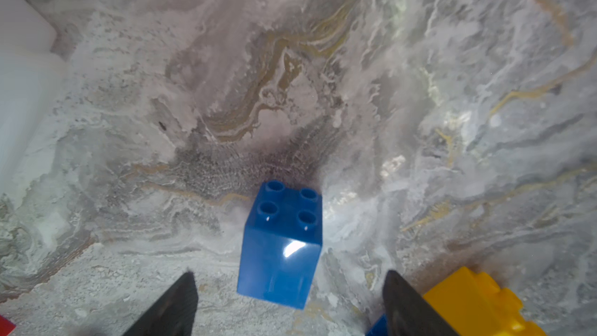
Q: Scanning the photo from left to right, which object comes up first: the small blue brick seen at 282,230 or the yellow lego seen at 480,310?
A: the small blue brick
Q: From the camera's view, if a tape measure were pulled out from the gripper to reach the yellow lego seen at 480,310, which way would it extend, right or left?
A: right
